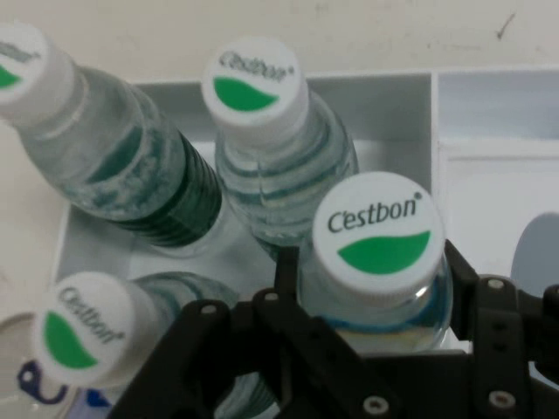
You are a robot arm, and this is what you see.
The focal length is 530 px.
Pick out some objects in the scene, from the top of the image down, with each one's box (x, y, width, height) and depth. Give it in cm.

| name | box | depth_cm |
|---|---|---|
| white plastic tray | [52, 69, 507, 226] | 25.1 |
| clear round container | [0, 313, 77, 106] | 20.2 |

